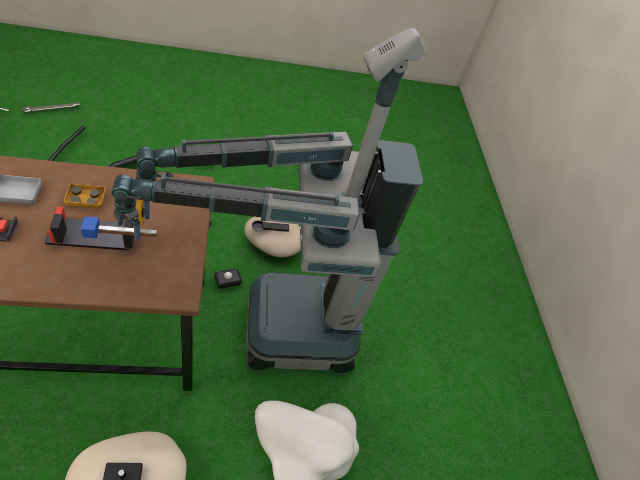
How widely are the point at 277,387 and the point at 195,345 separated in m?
0.470

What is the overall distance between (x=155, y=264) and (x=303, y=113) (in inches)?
92.44

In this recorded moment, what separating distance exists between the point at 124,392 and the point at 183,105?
7.153ft

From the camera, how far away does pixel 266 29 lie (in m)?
4.195

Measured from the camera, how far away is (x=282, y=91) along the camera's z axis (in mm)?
4170

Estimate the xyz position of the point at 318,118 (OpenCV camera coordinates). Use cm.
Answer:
(-1.1, -93.1, 403.9)

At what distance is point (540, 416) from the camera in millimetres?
2796

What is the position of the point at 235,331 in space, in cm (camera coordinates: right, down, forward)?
(-44.5, 48.2, 277.6)

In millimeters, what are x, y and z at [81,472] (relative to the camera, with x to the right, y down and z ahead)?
(-954, 930, 2110)

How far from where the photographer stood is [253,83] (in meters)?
4.165

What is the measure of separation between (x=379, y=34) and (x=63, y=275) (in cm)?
328.6

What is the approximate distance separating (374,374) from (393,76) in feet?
5.506

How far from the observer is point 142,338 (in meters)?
2.656

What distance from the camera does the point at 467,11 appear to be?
163.59 inches

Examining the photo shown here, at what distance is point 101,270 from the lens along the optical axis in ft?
6.402

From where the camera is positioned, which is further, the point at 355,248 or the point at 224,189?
the point at 355,248

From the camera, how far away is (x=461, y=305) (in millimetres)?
3164

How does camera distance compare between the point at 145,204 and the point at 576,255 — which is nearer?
the point at 145,204

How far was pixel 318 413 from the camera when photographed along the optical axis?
2458 millimetres

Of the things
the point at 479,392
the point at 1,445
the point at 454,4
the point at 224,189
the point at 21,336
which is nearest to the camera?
the point at 224,189

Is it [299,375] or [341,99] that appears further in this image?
[341,99]

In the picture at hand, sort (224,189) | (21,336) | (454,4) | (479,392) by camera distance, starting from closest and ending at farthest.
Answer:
(224,189) → (21,336) → (479,392) → (454,4)

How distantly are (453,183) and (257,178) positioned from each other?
143.4 centimetres
